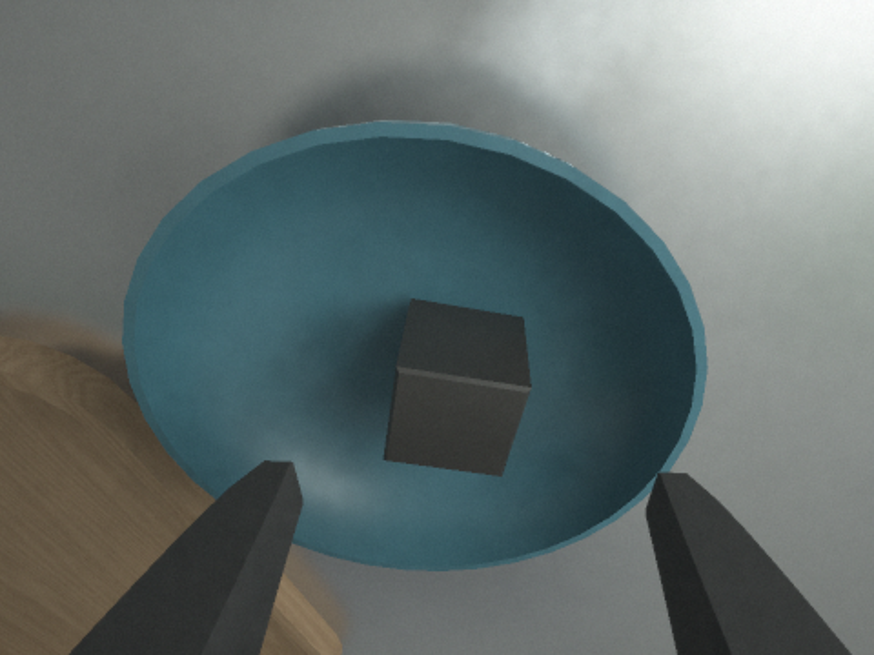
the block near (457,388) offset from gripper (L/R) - left by 0.5 cm
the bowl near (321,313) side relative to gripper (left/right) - left
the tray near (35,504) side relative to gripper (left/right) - left
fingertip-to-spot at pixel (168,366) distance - 10.1 cm
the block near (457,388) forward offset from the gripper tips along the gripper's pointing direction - 2.9 cm
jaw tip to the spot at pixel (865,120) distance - 14.9 cm
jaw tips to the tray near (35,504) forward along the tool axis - 6.5 cm
